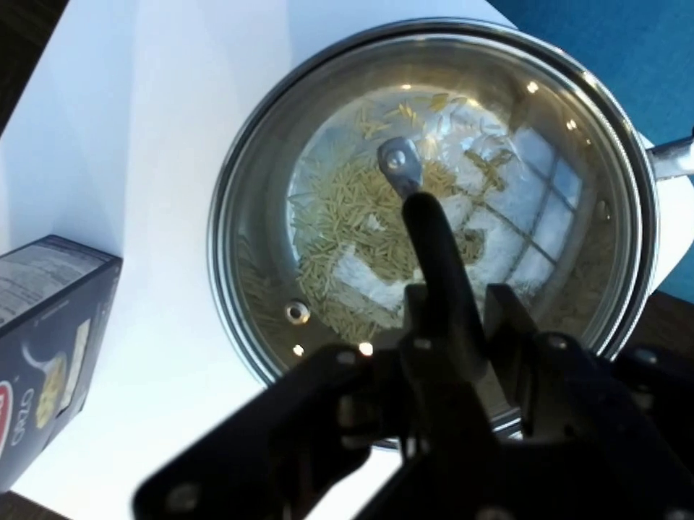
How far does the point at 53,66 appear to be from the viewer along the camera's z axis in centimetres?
28.3

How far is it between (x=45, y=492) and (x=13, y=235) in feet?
0.56

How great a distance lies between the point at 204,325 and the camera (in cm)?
31.9

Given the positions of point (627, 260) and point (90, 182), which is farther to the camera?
point (90, 182)

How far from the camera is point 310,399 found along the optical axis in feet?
0.34

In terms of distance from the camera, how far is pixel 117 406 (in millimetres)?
336

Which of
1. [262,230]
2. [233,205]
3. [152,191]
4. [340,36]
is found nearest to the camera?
[233,205]

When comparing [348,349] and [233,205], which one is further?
[233,205]

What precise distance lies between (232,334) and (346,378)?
0.10m

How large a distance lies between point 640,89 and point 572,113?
30.8 cm

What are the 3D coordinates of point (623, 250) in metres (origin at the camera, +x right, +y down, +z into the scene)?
(0.112, -0.004, 0.212)

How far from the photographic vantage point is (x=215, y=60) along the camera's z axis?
28.1cm

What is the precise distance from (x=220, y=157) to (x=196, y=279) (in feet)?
0.24

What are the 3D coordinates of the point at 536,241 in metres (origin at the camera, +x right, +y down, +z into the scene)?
(0.087, -0.009, 0.243)

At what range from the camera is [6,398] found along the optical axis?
0.738ft

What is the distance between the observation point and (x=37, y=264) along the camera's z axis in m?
0.26

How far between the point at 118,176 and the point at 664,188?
30.3 cm

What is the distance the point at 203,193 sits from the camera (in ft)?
0.98

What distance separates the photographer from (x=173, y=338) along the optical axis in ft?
1.06

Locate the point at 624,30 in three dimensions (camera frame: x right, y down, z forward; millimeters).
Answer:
(232, -192, 438)

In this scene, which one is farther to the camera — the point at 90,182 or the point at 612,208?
the point at 90,182

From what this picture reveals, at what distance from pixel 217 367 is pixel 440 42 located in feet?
0.75

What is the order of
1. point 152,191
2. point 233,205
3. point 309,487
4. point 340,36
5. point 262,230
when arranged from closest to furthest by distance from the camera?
point 309,487, point 233,205, point 262,230, point 340,36, point 152,191
